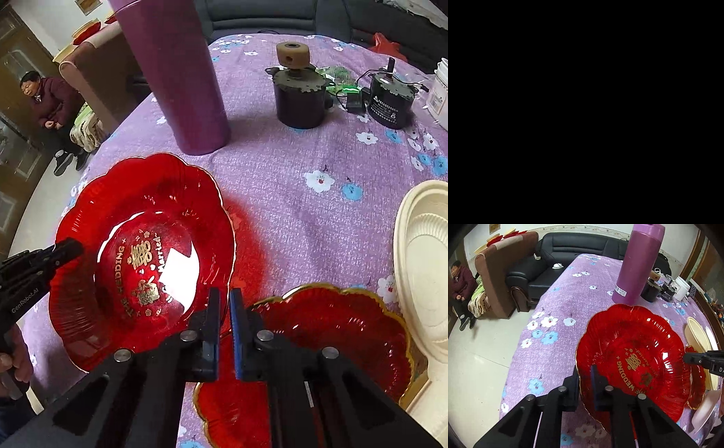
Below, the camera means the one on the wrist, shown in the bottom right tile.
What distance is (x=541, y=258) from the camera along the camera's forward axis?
3.047ft

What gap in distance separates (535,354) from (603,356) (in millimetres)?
100

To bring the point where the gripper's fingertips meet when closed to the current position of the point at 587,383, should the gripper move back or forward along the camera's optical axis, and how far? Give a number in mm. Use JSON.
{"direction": "back", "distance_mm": 22}

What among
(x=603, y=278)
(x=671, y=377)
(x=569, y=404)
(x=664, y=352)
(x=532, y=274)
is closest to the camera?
(x=569, y=404)

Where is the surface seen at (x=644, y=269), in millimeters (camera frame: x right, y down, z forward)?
(114, -137, 148)

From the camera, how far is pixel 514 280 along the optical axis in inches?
30.21

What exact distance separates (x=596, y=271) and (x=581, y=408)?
38.1 centimetres

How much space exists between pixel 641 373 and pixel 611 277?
0.989 ft

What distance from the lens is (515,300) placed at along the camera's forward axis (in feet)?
3.247

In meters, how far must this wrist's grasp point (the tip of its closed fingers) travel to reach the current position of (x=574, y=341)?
0.050

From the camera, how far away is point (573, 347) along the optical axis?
0.524 ft

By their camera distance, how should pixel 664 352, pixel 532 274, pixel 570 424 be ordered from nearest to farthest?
pixel 570 424 < pixel 664 352 < pixel 532 274

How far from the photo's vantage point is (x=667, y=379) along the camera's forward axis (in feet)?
0.431

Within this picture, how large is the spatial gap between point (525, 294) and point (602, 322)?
1.129 m

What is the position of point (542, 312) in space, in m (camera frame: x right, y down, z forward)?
(-0.082, -0.052, 0.182)

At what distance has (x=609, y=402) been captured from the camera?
66 mm

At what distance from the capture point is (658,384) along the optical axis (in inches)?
5.24

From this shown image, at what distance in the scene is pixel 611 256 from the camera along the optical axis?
0.941m

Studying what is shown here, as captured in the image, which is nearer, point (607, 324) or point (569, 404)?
point (569, 404)

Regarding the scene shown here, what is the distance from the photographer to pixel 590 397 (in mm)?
98

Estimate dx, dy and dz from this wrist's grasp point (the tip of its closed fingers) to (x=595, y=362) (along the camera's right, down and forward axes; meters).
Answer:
(0.014, -0.005, 0.008)

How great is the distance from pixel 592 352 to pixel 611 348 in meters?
0.036

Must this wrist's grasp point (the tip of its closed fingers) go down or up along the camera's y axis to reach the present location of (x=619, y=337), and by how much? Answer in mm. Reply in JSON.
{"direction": "up", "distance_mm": 40}

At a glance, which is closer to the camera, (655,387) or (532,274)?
(655,387)

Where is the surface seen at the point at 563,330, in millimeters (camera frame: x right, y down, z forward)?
(-37, -16, 169)

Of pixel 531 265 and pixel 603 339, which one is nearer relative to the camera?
pixel 603 339

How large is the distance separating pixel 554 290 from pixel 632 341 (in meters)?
0.198
